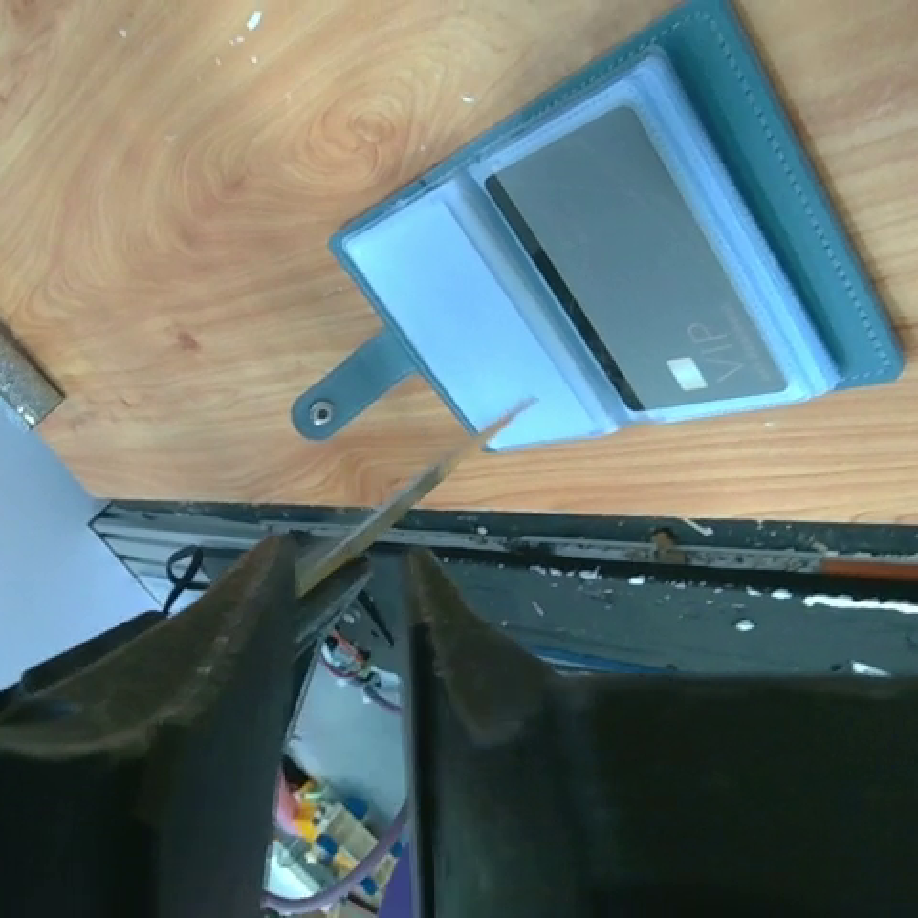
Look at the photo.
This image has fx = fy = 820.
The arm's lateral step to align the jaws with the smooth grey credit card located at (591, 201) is 6 cm right.
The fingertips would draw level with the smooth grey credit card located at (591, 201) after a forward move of 10 cm.
